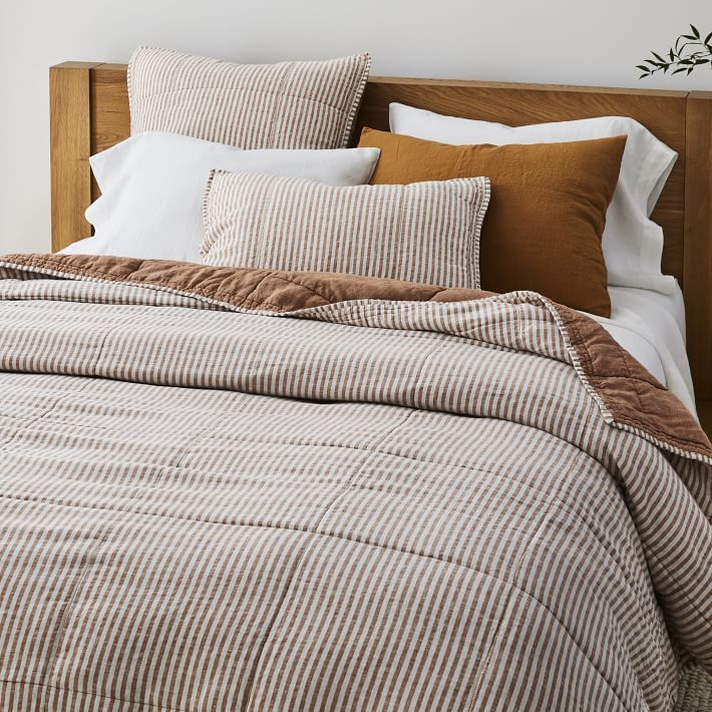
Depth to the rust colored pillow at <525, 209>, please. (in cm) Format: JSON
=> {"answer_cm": 387.6}
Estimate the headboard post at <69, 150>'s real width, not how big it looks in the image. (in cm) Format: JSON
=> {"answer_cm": 11.1}
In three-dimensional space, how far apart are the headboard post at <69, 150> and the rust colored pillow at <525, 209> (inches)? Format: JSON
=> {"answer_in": 56.3}
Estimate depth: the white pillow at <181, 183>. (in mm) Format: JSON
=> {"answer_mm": 4050}
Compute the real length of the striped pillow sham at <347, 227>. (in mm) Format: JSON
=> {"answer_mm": 614}
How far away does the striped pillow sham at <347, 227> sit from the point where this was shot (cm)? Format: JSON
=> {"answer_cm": 373.2}
